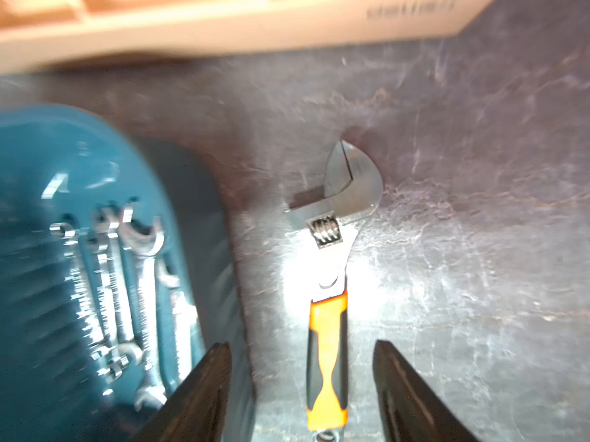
Operator: How far apart are the spot at 110,206 and the spot at 530,329 in real space, point to point in millimeters?
Robot: 280
Operator: How far does the camera sit from the spot at 469,332 in millimeters?
Robot: 152
Operator: ok so the spot at 110,206 and the spot at 530,329, which one is further away from the camera in this shot
Robot: spot at 110,206
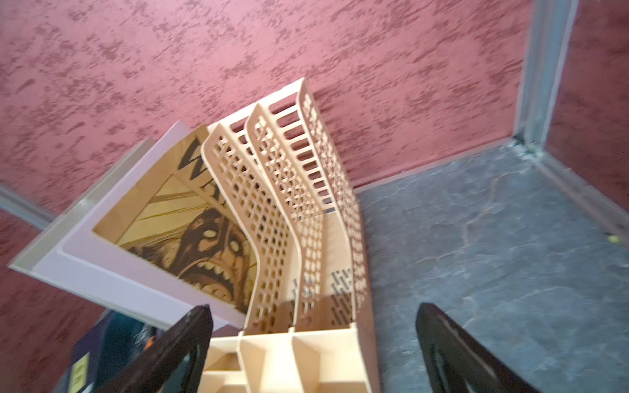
Operator: How far apart are the spot at 192,283 and the spot at 461,251 in real space, point to point in millimeters?
Robot: 399
Operator: How far does the camera sit from the spot at 203,194 in millimeters?
Robot: 360
Operator: ok so the spot at 455,360 and the spot at 477,236, which one is further away from the camera in this shot
Robot: spot at 477,236
